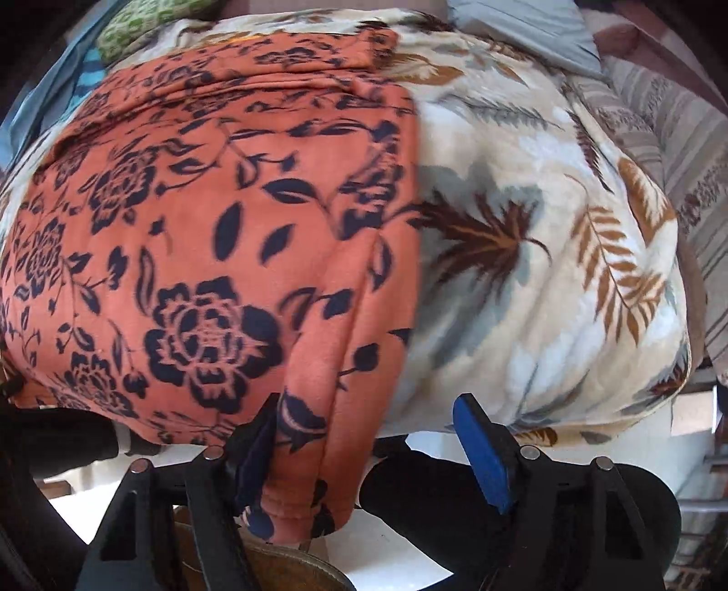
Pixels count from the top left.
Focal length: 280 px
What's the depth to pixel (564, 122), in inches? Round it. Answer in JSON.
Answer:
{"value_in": 10}
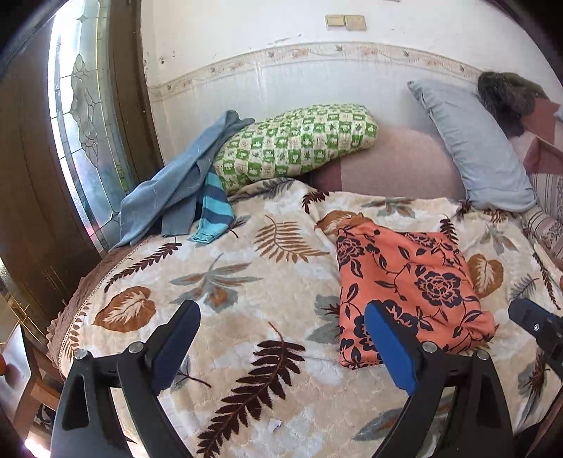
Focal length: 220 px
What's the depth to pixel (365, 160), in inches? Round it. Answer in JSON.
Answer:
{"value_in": 24}
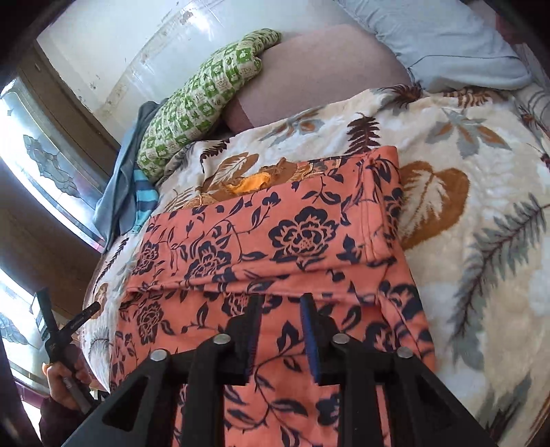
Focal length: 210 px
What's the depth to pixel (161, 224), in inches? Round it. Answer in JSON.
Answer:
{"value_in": 14}
